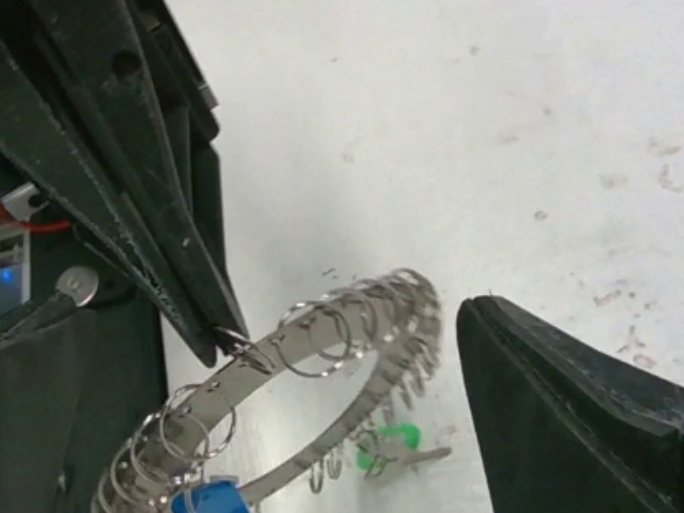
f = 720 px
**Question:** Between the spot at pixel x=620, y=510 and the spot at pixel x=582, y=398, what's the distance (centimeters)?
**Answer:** 1.4 cm.

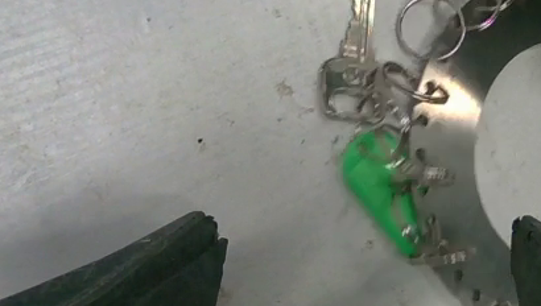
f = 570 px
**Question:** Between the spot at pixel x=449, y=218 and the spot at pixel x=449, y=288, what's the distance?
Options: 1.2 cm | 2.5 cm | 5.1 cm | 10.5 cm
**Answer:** 2.5 cm

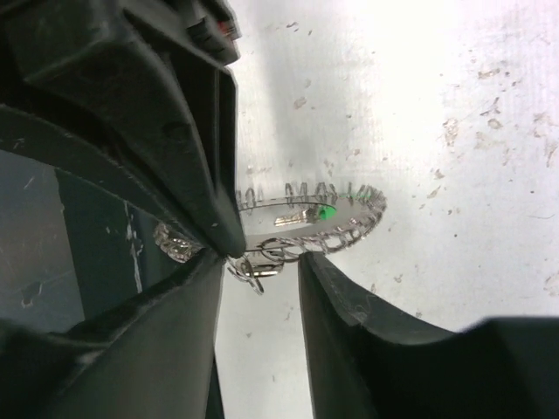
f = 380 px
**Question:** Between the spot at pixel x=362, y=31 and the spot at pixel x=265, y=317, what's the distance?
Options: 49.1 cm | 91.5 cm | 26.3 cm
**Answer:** 26.3 cm

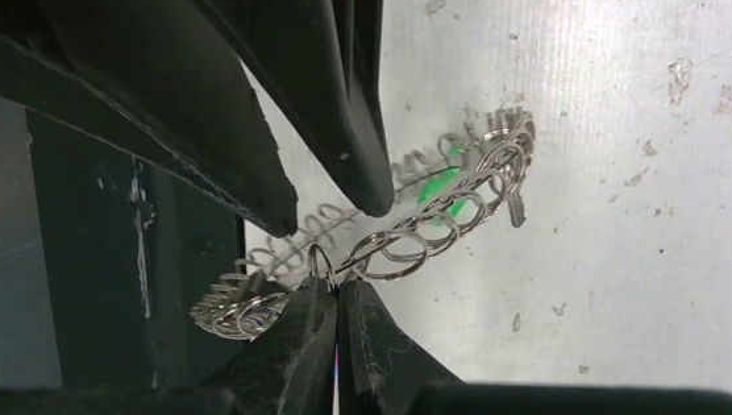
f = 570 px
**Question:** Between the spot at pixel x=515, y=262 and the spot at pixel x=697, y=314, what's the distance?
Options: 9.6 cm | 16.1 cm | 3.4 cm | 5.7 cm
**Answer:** 9.6 cm

